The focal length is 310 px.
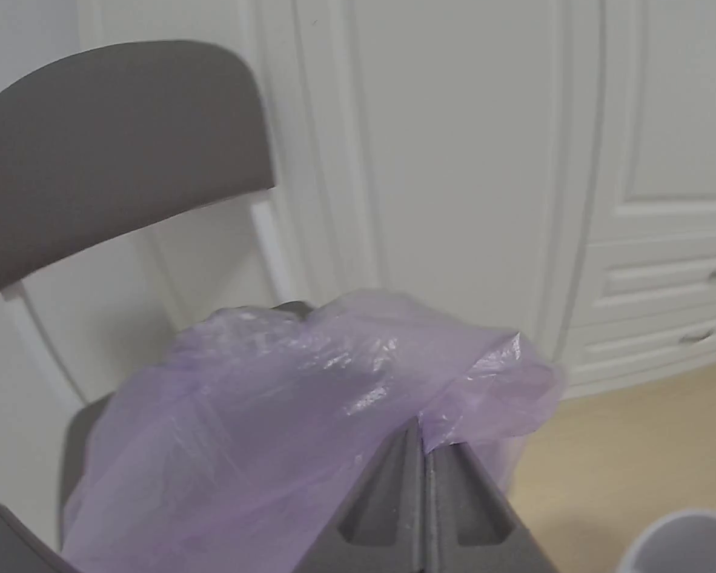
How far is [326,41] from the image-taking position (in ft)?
1.083

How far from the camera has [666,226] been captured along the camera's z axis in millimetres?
367

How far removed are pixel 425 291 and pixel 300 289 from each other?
212mm

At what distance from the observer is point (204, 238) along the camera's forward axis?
507 mm

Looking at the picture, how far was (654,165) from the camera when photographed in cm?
32.2

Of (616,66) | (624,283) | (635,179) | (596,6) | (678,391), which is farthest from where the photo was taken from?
(678,391)

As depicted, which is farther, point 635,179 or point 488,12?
point 635,179

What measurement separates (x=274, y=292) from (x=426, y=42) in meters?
0.443

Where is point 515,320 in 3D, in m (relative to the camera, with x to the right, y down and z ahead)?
(0.282, 0.066, 0.520)

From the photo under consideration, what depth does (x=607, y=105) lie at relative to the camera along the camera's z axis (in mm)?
299

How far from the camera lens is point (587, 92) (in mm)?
297

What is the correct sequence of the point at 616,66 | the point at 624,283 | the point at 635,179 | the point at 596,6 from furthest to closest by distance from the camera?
the point at 624,283, the point at 635,179, the point at 616,66, the point at 596,6

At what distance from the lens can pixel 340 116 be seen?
381 mm

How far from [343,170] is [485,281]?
284 mm

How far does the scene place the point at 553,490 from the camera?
0.488 m

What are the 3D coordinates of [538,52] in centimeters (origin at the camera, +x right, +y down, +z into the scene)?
(21.4, -29.6, 28.7)

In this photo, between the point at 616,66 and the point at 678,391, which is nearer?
the point at 616,66

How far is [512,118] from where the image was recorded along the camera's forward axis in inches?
13.44

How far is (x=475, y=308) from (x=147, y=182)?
505mm

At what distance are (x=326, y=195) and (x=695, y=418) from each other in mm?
968

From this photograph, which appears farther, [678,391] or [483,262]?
[678,391]

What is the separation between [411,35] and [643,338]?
0.732 m

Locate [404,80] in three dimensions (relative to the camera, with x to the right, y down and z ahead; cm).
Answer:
(4.9, -25.7, 34.2)
